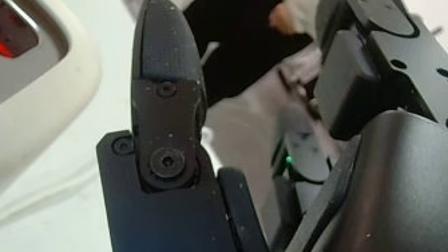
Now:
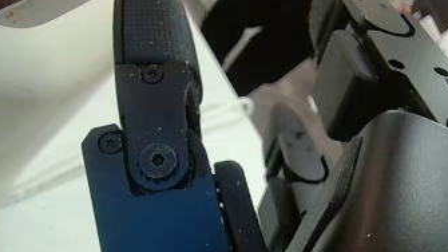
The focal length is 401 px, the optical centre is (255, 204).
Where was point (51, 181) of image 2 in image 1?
[8, 218]
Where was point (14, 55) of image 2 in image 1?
out of view
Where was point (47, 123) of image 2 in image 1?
out of view
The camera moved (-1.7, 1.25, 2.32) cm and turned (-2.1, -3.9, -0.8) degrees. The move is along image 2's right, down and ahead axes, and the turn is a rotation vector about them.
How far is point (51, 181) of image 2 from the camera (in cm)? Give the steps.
Same point in image 1: (8, 218)
Lens distortion: small
With the camera's turn undone = (8, 218) rotated by (2.1, 3.9, 0.8) degrees = (44, 200)
Parallax in y = 200 - 181 = 19 px
Pixels from centre = 200 - 204 = -4 px
Depth = (focal length × move down - pixels from centre × move ahead) / parallax = (401 × 1.25 - (-4) × 2.32) / 19 = (501.25 - (-9.28)) / 19 = 510.53 / 19 = 26.9 cm
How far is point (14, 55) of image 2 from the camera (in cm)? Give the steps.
Same point in image 1: out of view, so can't triangulate
Depth ≈ 10.0 cm
